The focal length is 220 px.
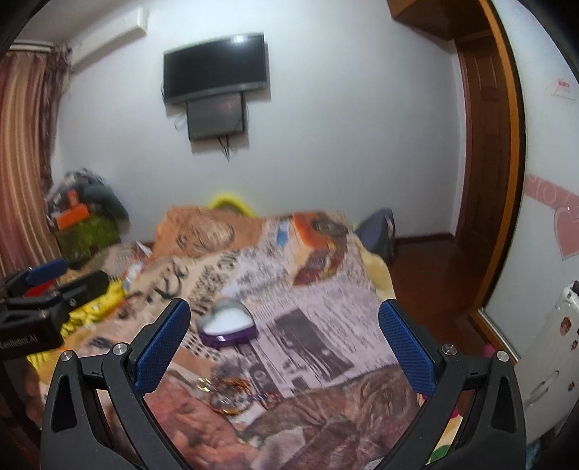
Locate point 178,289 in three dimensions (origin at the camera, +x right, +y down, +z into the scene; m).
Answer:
(-0.234, 0.113, 0.457)

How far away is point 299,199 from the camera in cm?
160.3

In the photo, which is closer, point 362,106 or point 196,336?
point 196,336

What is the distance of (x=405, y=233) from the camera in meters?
1.773

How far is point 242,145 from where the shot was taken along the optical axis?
56.14 inches

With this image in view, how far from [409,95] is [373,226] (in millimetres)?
1124

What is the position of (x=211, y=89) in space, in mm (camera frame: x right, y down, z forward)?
(-470, -992, 1180)

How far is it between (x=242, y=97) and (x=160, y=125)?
25.41 inches

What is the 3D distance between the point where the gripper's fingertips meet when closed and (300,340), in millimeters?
242

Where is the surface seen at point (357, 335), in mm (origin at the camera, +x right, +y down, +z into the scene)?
(124, 159, 331)

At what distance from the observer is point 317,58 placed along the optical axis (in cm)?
117.5

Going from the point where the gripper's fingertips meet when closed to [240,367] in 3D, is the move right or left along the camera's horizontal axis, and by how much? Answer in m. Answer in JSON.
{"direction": "left", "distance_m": 0.063}

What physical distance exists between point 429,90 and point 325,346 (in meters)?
2.050

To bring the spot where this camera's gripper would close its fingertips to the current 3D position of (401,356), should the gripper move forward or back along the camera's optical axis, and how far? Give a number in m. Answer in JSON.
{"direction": "back", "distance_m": 0.045}

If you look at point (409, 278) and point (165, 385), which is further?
point (409, 278)

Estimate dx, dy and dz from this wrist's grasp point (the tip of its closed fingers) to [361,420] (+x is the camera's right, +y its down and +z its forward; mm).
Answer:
(93, 180, 58)

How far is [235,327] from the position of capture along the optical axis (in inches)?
13.69

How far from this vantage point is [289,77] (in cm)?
123.8

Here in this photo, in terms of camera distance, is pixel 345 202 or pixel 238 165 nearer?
pixel 238 165

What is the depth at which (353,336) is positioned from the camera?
33.0 cm

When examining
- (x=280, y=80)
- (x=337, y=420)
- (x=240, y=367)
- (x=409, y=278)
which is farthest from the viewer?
(x=409, y=278)

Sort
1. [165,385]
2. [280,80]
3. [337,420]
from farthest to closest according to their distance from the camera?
1. [280,80]
2. [165,385]
3. [337,420]

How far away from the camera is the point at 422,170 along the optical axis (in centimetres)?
153.8

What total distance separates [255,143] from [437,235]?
72.87 inches

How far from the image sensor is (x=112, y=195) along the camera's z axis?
1363 millimetres

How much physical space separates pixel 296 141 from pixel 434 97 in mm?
1301

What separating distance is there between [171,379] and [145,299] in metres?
0.230
